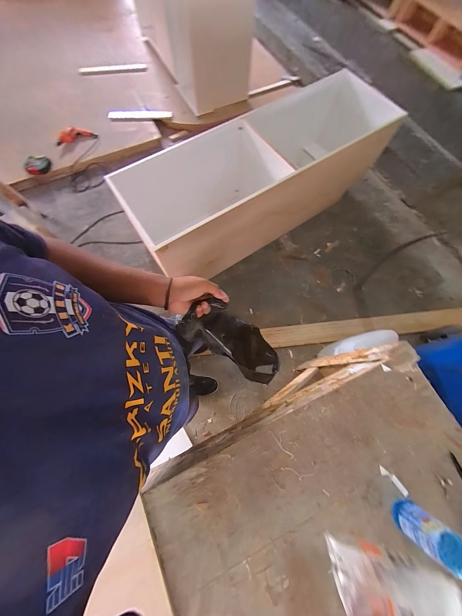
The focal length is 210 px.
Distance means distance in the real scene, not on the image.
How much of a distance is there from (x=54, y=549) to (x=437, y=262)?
2.262m

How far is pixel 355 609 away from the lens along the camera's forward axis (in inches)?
13.73

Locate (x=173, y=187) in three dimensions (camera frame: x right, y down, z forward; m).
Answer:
(-0.373, -0.777, 1.379)

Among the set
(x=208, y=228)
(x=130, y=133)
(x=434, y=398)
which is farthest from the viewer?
(x=130, y=133)

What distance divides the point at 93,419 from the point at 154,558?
0.455 metres

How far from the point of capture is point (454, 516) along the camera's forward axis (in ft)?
1.509

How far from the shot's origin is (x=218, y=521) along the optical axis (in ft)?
1.489

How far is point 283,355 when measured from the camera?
4.485 ft

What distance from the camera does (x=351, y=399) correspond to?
20.78 inches

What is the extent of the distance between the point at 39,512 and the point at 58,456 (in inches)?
1.22

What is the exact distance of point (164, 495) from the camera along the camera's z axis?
461 millimetres

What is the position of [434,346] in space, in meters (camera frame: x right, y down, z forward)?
(1.110, 0.209, 1.165)

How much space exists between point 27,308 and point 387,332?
4.061 ft

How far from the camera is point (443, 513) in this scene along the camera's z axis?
18.39 inches

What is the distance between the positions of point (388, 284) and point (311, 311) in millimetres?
642

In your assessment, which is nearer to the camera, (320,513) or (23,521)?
(23,521)

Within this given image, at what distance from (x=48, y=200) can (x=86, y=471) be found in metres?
2.377

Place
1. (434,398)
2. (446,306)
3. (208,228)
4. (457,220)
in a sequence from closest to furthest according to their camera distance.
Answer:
(434,398) → (208,228) → (446,306) → (457,220)

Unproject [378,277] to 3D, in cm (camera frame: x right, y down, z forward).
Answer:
(110.1, -22.4, 159.5)

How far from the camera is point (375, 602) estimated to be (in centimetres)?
34.2

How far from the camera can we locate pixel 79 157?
6.615ft

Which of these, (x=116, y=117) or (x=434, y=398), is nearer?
(x=434, y=398)

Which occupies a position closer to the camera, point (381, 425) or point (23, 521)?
point (23, 521)
